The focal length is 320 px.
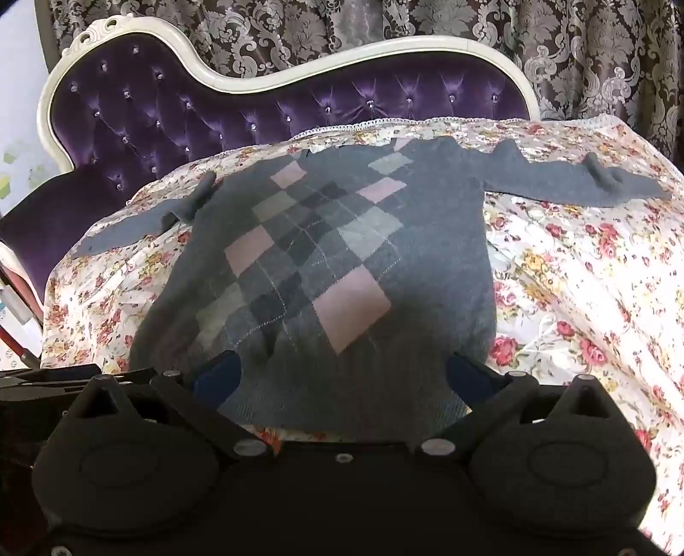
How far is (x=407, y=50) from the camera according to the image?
0.546 meters

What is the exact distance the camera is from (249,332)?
0.235m

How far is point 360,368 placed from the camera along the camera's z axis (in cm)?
19.4

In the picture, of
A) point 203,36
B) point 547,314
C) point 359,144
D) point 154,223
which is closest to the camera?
point 547,314

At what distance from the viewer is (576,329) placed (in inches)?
7.03

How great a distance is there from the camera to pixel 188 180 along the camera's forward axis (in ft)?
1.942

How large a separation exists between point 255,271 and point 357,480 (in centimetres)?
26.5

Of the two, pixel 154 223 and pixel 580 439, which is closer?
pixel 580 439

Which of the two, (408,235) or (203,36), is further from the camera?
(203,36)

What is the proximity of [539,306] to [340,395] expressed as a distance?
0.152 meters

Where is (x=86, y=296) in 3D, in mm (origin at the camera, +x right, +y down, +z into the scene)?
(-391, 20, 358)

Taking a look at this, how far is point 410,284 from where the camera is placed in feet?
0.776

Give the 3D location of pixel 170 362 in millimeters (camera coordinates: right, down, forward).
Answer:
(-150, 68, 234)

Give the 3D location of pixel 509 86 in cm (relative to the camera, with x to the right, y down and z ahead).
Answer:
(36.6, -44.3, 54.6)

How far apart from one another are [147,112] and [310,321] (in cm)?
76.3

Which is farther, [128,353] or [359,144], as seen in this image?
[359,144]

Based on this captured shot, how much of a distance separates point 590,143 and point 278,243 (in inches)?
23.24

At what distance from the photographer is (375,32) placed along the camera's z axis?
540 mm

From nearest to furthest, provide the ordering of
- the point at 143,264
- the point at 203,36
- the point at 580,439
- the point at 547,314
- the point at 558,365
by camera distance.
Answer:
1. the point at 580,439
2. the point at 558,365
3. the point at 547,314
4. the point at 143,264
5. the point at 203,36

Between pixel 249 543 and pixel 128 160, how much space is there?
2.941ft

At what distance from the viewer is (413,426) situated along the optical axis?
0.519 ft

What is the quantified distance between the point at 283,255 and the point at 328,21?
23.41 inches

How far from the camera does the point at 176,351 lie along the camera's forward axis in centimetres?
24.2
